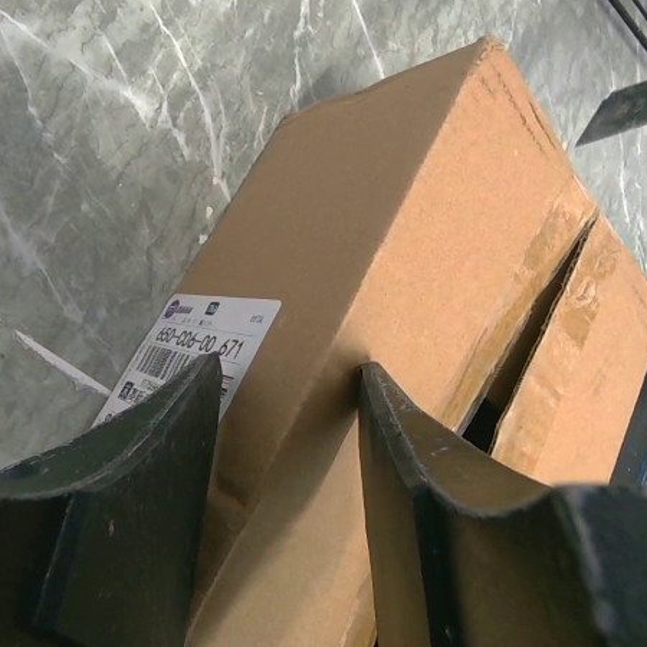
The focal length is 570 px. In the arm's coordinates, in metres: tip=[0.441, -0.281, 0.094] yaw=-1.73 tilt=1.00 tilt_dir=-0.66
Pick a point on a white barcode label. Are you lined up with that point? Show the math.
White barcode label: at (197, 324)
Spot straight below the gripper: (286, 372)
Offset right in the image ~ -0.002 m
Offset up in the image ~ 0.009 m
Image right, in the arm's axes = (cos(yaw), sin(yaw)) = (cos(-1.73), sin(-1.73)) = (-0.159, -0.987)
Image up, in the arm's axes = (-sin(yaw), cos(yaw)) = (0.987, -0.159)
Move = offset right * image right + offset up * image up = -0.002 * (-0.159, -0.987) + 0.009 * (0.987, -0.159) = (0.009, 0.001) m
New position = tip + move = (0.441, -0.281) + (0.009, 0.001) = (0.450, -0.280) m
Length of the move = sqrt(0.009**2 + 0.001**2) = 0.009 m
Lined up (within 0.02 m)? 0.009 < 0.02, so yes
